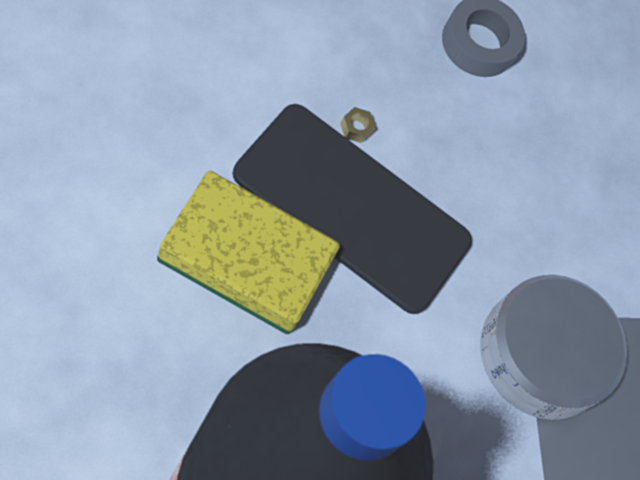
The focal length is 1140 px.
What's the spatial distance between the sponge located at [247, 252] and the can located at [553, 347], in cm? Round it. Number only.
19

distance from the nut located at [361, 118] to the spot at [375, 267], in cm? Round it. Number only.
11

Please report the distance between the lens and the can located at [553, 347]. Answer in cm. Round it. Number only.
69

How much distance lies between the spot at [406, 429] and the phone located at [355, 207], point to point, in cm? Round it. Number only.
38

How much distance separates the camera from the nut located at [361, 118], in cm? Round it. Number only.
75

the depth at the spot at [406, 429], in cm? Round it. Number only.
35

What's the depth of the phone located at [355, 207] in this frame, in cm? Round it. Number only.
72

